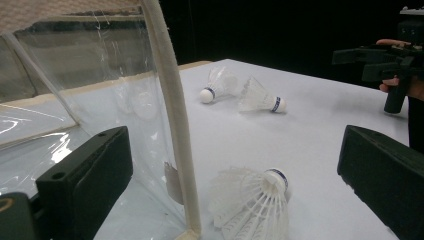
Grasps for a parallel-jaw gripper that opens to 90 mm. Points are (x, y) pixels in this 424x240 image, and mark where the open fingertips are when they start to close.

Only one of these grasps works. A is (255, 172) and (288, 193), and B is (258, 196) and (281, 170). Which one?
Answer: B

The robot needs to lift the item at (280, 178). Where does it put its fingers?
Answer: [[259, 196], [284, 172]]

